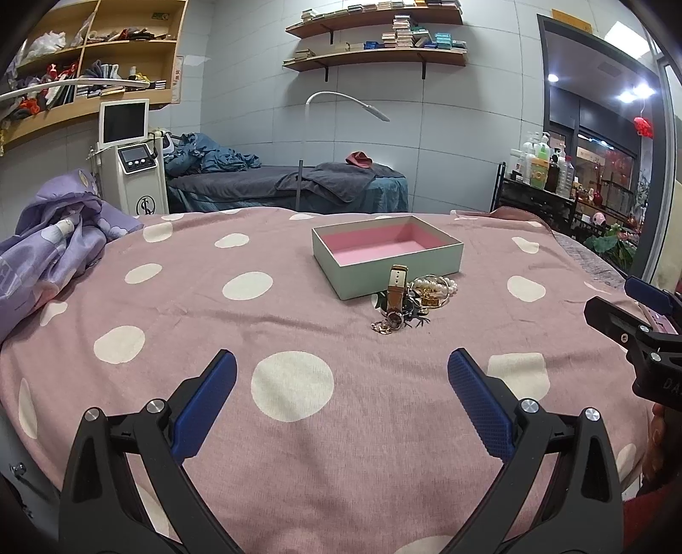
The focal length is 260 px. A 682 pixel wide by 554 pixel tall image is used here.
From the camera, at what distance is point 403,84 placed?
1.257 metres

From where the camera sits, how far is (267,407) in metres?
0.176

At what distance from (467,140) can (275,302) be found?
1463mm

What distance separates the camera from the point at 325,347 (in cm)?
24.1

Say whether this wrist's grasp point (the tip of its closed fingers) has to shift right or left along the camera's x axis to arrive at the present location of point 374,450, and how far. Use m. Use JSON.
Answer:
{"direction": "right", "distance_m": 0.024}

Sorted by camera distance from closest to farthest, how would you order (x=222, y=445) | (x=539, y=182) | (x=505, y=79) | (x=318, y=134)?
(x=222, y=445)
(x=539, y=182)
(x=505, y=79)
(x=318, y=134)

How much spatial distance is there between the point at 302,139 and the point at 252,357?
6.149ft

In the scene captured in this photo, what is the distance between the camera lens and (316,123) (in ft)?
5.418

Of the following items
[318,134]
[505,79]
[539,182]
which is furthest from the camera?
[318,134]

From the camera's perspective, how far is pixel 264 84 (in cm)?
170.1

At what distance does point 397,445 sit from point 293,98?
2.128 metres

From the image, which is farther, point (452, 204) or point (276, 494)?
point (452, 204)

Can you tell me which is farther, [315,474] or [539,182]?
[539,182]

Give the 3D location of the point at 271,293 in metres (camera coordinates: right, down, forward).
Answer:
(-0.088, 0.024, 0.327)

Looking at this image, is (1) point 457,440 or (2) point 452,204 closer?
(1) point 457,440

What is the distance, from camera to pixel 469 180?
1.322 meters

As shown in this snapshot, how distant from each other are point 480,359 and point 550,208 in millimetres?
953

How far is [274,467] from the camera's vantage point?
5.33 inches

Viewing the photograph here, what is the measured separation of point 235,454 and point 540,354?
27.9 cm

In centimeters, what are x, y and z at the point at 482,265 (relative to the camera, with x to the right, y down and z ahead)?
(24.0, -1.7, 39.6)

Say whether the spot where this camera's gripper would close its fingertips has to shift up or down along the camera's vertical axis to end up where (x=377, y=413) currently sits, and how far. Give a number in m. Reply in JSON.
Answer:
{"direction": "down", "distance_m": 0.068}

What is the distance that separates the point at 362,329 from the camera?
0.275m

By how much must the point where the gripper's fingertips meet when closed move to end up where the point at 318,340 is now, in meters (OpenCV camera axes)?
(-0.021, 0.030, 0.122)

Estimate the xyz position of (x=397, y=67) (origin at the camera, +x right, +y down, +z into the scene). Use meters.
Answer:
(0.353, -1.283, 1.219)

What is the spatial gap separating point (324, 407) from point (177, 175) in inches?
80.12

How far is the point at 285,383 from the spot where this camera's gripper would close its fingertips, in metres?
0.095

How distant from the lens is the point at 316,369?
0.689 ft
